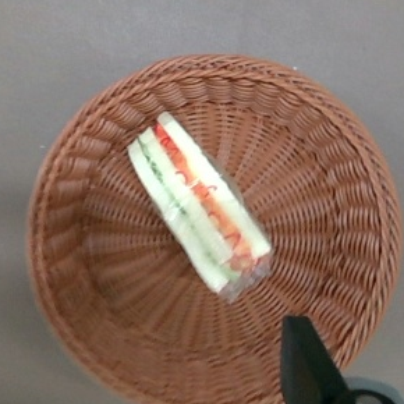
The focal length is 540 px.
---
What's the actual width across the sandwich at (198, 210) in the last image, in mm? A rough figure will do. 51
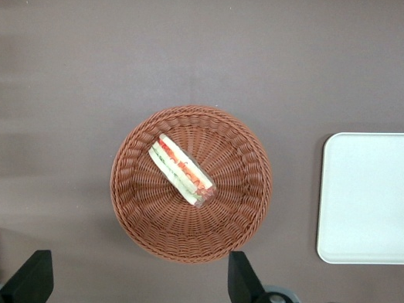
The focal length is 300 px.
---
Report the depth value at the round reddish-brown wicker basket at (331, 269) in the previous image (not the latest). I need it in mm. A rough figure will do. 461
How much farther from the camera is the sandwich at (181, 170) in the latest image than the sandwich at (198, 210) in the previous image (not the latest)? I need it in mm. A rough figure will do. 124
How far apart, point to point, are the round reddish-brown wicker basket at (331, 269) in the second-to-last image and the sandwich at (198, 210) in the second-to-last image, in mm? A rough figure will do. 160
